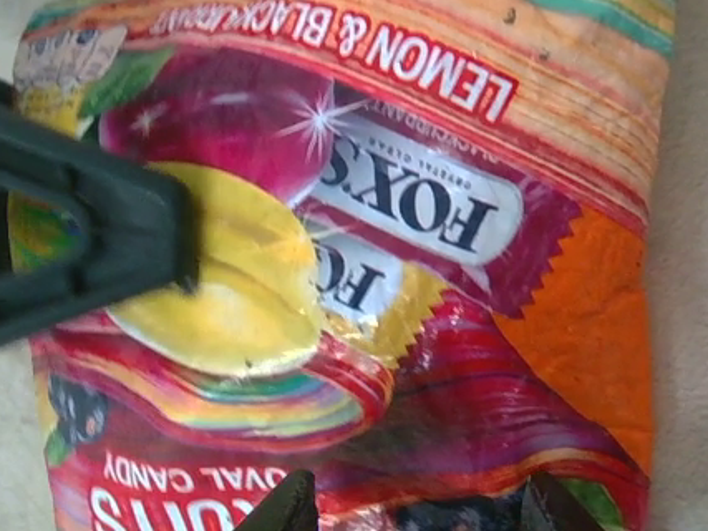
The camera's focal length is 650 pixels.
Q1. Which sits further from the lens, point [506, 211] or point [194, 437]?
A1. point [194, 437]

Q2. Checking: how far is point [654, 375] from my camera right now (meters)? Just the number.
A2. 0.087

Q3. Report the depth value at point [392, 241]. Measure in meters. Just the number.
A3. 0.082

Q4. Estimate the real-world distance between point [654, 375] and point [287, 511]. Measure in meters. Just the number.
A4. 0.052

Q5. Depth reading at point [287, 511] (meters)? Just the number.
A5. 0.077

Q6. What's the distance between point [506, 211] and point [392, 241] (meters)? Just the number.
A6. 0.015

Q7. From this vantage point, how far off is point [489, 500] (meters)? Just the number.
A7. 0.082

